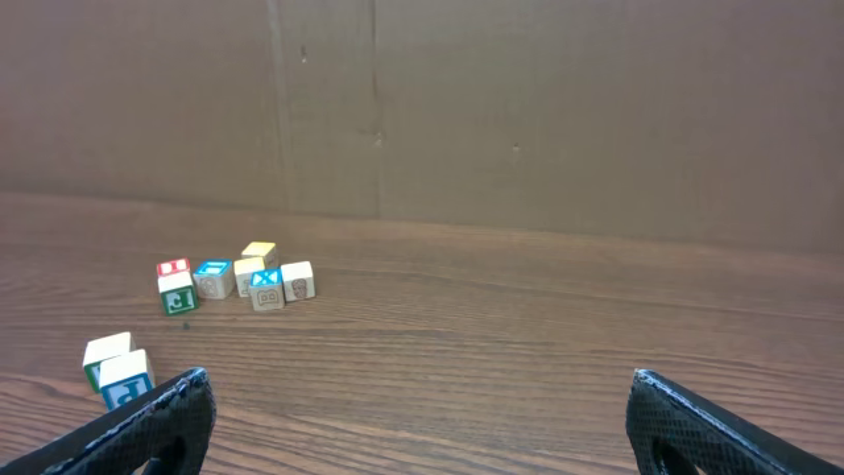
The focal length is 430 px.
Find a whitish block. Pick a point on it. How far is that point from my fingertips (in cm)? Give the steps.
Where the fingertips would meet: pixel (417, 392), depth ≈ 9.5 cm
Whitish block: pixel (297, 272), depth ≈ 44.6 cm
Forward = object depth − fingertip depth = 44.6 − 9.5 = 35.1 cm
Right of the fingertips ≈ -12.6 cm
Down from the fingertips ≈ 0.3 cm
Total distance = √(forward² + right² + down²) = √(35.1² + (-12.6)² + 0.3²) = 37.3 cm
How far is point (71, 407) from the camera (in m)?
0.322
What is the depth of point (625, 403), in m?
0.330
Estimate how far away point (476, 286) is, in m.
0.481
